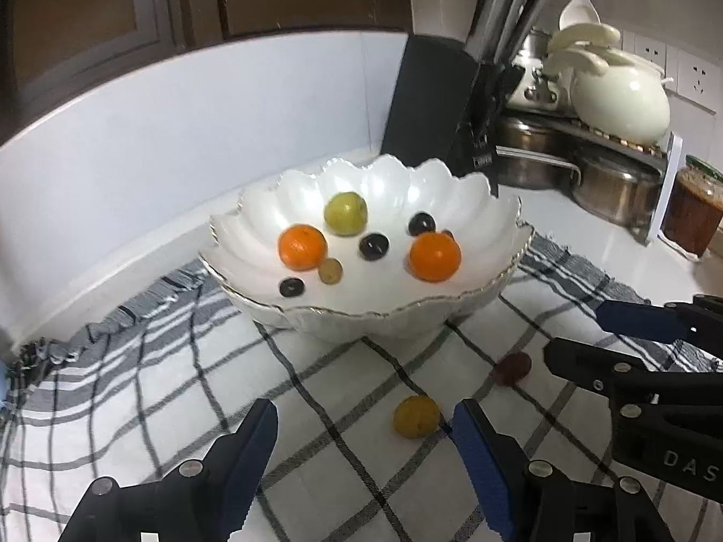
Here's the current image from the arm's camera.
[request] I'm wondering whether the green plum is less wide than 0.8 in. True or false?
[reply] false
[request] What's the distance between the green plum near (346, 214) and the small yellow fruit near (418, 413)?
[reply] approx 8.8 in
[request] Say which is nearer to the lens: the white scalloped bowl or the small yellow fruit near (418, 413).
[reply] I'd say the small yellow fruit.
